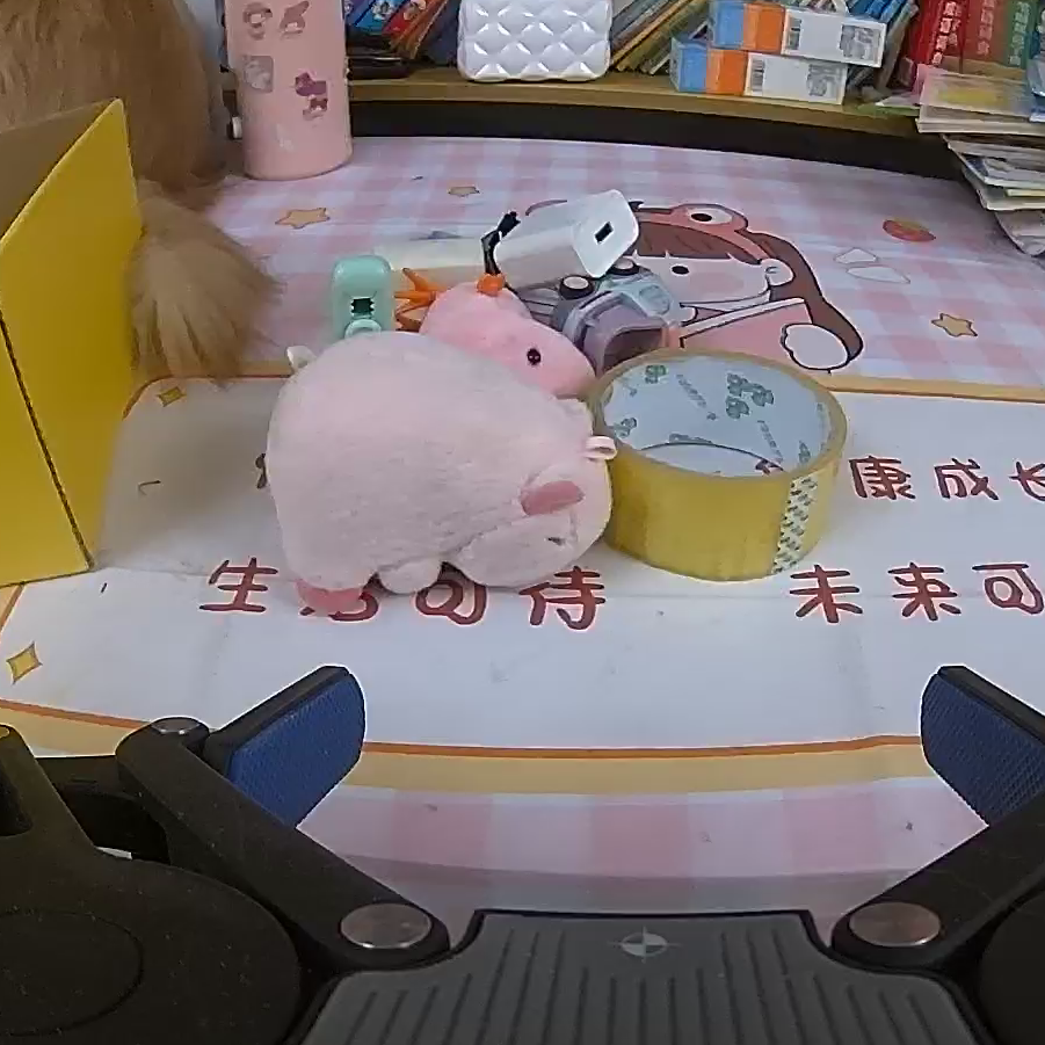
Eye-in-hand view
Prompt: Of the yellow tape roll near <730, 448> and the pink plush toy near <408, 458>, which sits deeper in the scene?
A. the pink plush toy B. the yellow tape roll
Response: B

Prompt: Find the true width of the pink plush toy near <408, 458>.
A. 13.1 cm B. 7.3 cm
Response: B

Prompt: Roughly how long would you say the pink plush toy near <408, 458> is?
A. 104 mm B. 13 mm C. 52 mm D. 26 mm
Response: A

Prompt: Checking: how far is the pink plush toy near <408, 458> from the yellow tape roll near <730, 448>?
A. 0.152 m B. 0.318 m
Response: A

